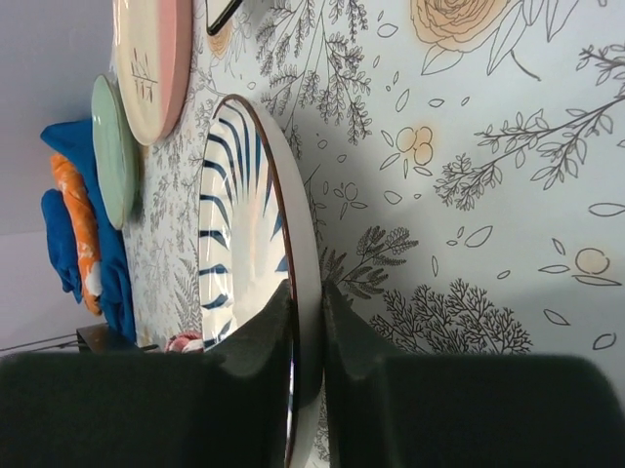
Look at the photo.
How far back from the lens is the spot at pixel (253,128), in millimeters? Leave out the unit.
186
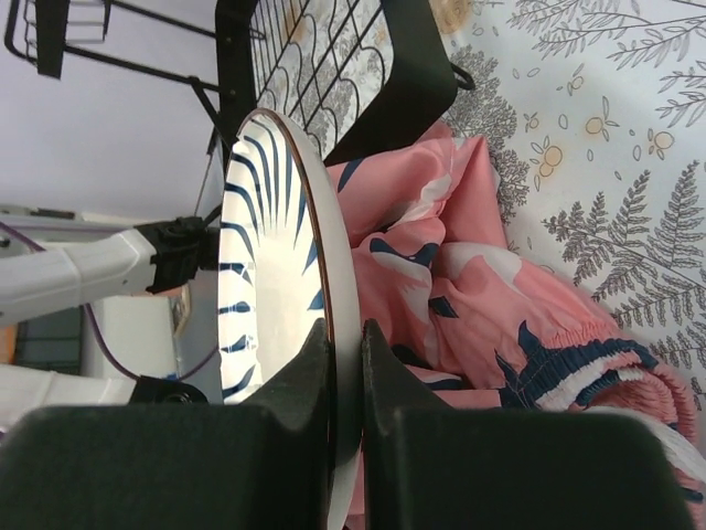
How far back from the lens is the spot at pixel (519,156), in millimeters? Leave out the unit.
248
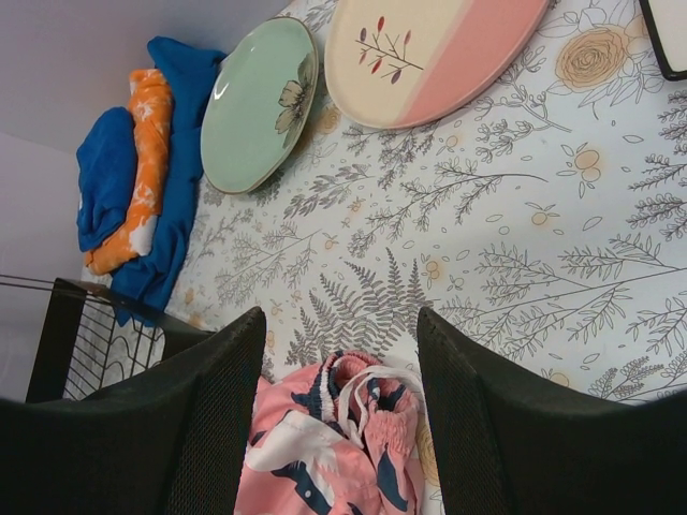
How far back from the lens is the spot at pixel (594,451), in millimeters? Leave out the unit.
48
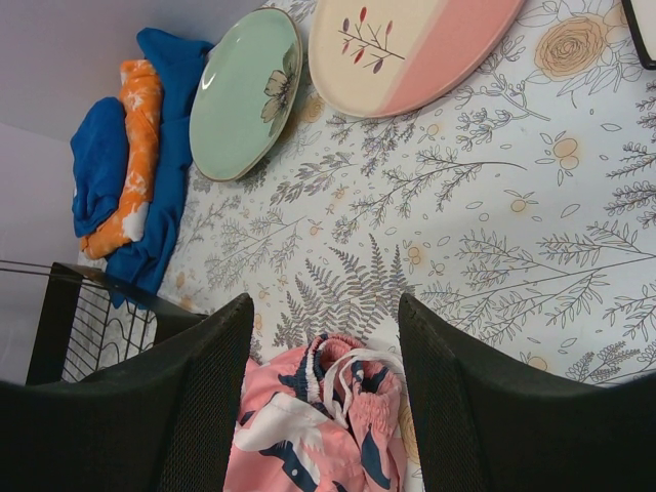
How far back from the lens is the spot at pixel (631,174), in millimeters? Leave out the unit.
216
